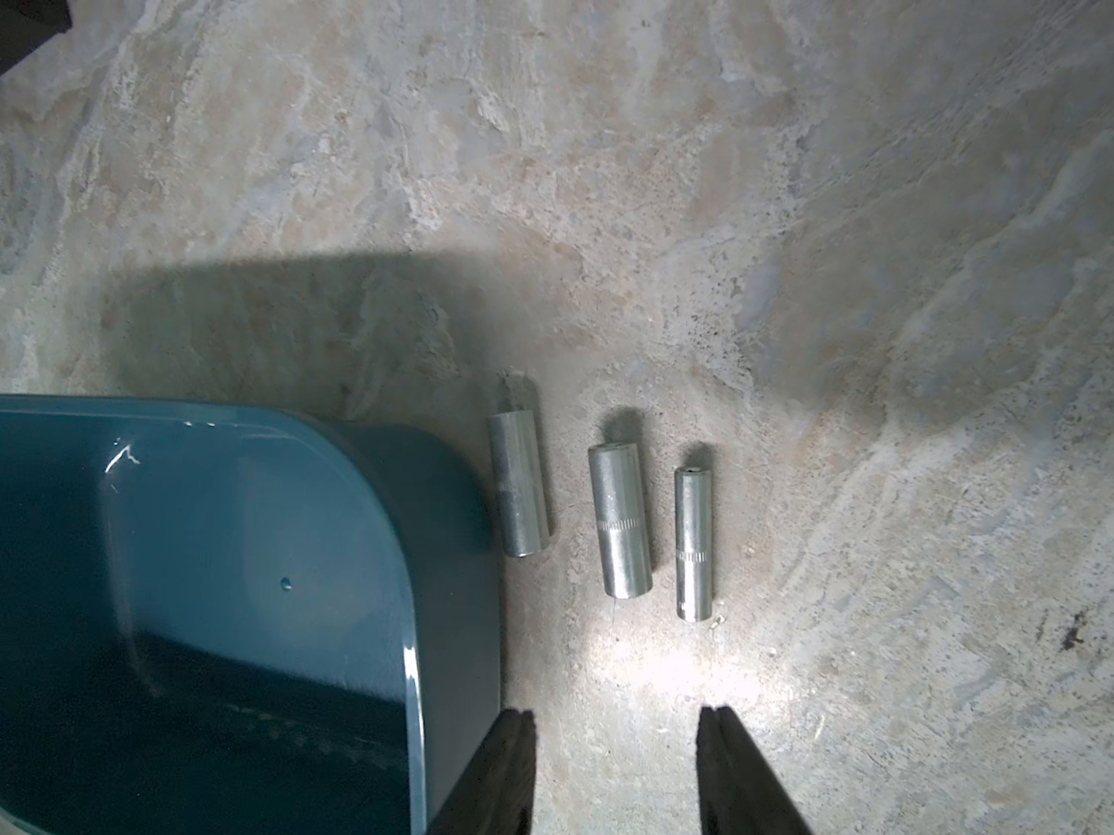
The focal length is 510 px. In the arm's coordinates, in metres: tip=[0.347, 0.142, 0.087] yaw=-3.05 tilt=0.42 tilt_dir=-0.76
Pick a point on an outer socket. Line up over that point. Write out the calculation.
Outer socket: at (622, 528)
Going straight down, the gripper lands at: (670, 576)
Error right in the image: about -0.015 m
Error up in the image: about 0.016 m
Image right, in the arm's axes = (cos(yaw), sin(yaw)) = (cos(-3.05), sin(-3.05)) = (-0.996, -0.091)
Image up, in the arm's axes = (-sin(yaw), cos(yaw)) = (0.091, -0.996)
Move = error right * image right + error up * image up = -0.015 * (-0.996, -0.091) + 0.016 * (0.091, -0.996) = (0.016, -0.015) m
Goal = tip + move = (0.347, 0.142) + (0.016, -0.015) = (0.363, 0.127) m
Distance to move = sqrt(0.016^2 + (-0.015)^2) = 0.022 m
Already lined up (within 0.02 m)? 0.022 >= 0.02, so no
